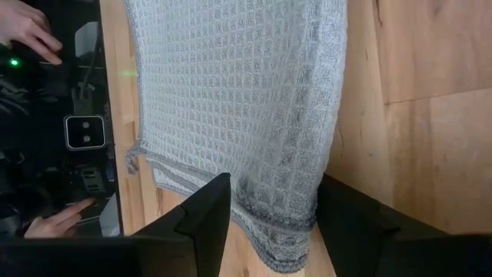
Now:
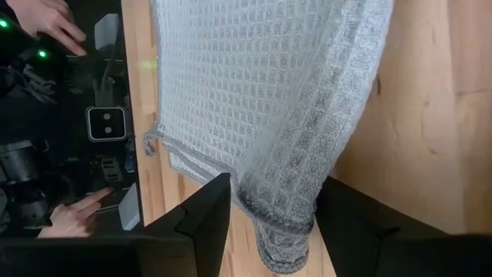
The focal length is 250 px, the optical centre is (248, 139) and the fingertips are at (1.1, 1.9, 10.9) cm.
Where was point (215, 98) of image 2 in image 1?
[195, 108]
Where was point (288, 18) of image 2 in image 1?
[258, 25]
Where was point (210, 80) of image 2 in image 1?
[189, 90]
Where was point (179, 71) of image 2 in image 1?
[159, 86]
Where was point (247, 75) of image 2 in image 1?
[224, 82]
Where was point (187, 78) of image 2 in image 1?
[167, 91]
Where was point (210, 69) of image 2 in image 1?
[189, 80]
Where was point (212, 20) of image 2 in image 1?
[188, 32]
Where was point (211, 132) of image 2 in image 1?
[192, 142]
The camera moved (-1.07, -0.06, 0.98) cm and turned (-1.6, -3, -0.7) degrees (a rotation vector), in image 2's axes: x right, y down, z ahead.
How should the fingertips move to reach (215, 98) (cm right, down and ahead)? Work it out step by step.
Same point in image 1: (195, 108)
Lens distortion: small
Without the rotation = (195, 108) rotated by (1.6, 3, 0.7) degrees = (209, 101)
Disparity in x = 209 - 215 = -6 px, too small to triangulate
Depth ≈ 16.8 cm
Right of the camera = (x - centre x) · depth / focal length = (215 - 248) · 16.8 / 250 = -2.2 cm
Down from the camera = (y - centre y) · depth / focal length = (98 - 139) · 16.8 / 250 = -2.8 cm
Offset = (right, down, depth) - fingertips = (-2.2, -2.8, 16.8) - (1.1, 1.9, 10.9) = (-3.3, -4.7, 5.9) cm
Between the fingers? no
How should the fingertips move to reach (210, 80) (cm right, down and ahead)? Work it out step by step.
Same point in image 1: (189, 90)
Lens distortion: small
Without the rotation = (189, 90) rotated by (1.6, 3, 0.7) degrees = (203, 83)
Disparity in x = 203 - 210 = -7 px, too small to triangulate
Depth ≈ 17.2 cm
Right of the camera = (x - centre x) · depth / focal length = (210 - 248) · 17.2 / 250 = -2.6 cm
Down from the camera = (y - centre y) · depth / focal length = (80 - 139) · 17.2 / 250 = -4.1 cm
Offset = (right, down, depth) - fingertips = (-2.6, -4.1, 17.2) - (1.1, 1.9, 10.9) = (-3.7, -6.0, 6.3) cm
Between the fingers? no
